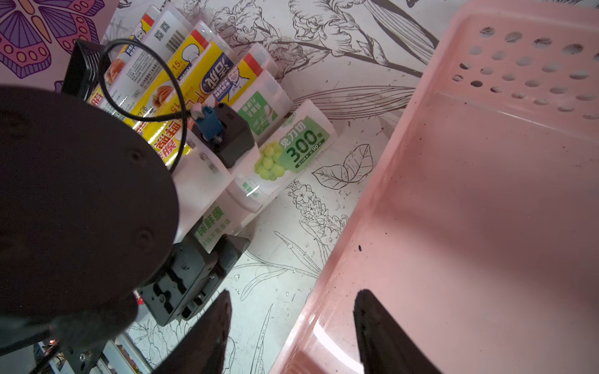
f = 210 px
- Quick one: is the pink basket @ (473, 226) leftward of the tool tip?
- No
- What is the projected distance from the fingertips to the pink basket along the approach direction?
- Around 3.3 in
